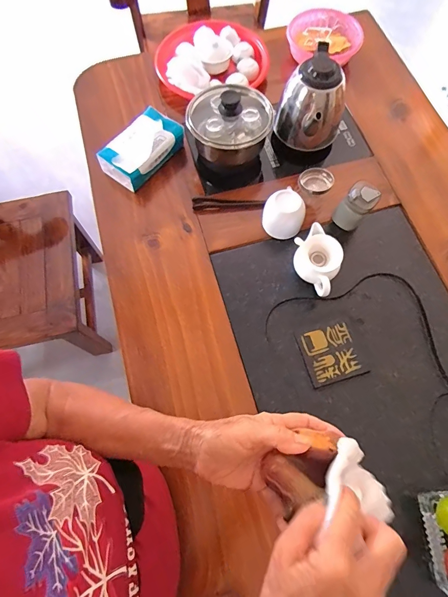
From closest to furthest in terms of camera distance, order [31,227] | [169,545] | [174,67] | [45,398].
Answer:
[45,398] < [169,545] < [174,67] < [31,227]

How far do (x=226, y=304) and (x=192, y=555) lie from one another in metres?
0.379

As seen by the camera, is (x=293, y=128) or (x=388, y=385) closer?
(x=388, y=385)

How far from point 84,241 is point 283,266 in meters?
0.899

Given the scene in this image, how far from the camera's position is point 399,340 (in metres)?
0.594

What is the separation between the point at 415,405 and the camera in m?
0.554

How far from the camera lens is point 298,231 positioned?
2.120 feet

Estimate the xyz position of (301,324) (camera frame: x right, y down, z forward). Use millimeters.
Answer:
(136, 46, 600)

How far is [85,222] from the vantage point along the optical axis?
156.9cm

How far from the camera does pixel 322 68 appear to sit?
608 millimetres

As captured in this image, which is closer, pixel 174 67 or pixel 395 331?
pixel 395 331

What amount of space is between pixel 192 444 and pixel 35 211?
3.331 feet

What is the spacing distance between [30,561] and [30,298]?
867 millimetres

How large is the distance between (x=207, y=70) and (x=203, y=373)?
2.228 ft

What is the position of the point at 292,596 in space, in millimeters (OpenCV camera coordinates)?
(46, 200, 229)

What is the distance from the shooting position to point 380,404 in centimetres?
55.1

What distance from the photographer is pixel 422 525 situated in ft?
1.617

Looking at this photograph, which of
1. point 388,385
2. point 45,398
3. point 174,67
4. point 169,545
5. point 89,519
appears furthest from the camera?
point 174,67

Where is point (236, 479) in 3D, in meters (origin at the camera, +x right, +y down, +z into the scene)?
(0.012, 0.173, 0.326)

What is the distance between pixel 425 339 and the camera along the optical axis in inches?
23.43

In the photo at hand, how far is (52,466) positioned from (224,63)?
85.0 centimetres

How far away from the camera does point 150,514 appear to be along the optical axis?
0.414 metres

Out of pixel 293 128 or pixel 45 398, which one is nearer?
pixel 45 398
